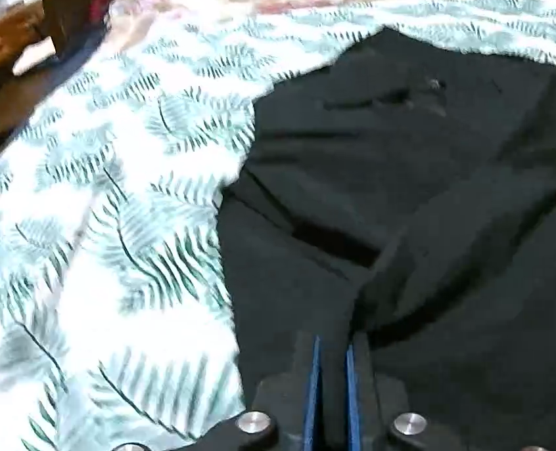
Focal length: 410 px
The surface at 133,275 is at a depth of 28.4 centimetres.
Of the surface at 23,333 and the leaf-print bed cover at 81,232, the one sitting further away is the leaf-print bed cover at 81,232.
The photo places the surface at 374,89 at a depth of 41.4 centimetres.
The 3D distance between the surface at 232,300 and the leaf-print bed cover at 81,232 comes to 18.0 centimetres.
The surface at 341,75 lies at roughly 44.9 centimetres from the camera.
